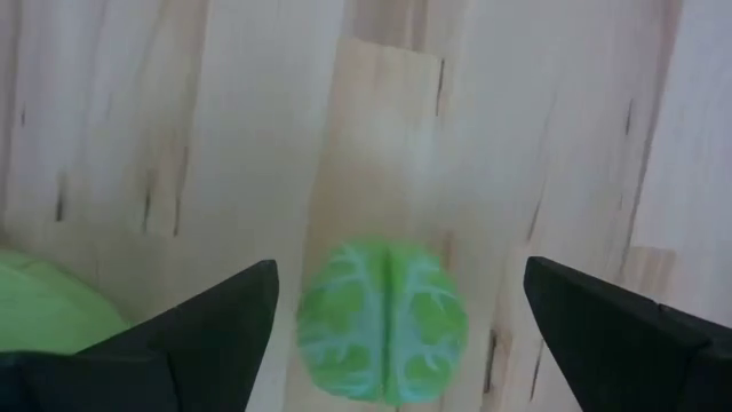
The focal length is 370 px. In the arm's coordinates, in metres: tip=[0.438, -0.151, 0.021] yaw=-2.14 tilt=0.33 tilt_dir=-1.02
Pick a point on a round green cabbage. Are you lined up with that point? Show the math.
Round green cabbage: at (382, 319)
Spot straight below the gripper: (403, 271)
Error right in the picture ≈ -0.008 m
Error up in the picture ≈ -0.011 m
Picture right, in the arm's axes = (cos(yaw), sin(yaw)) = (cos(-2.14), sin(-2.14)) = (-0.539, -0.842)
Picture up, in the arm's axes = (-sin(yaw), cos(yaw)) = (0.842, -0.539)
Move = error right × picture right + error up × picture up = -0.008 × (-0.539, -0.842) + (-0.011) × (0.842, -0.539) = (-0.005, 0.013) m
Target = tip + move = (0.438, -0.151) + (-0.005, 0.013) = (0.433, -0.138) m
Length of the move = √((-0.005)² + 0.013²) = 0.014 m
Lined up (within 0.02 m)? 0.014 < 0.02, so yes
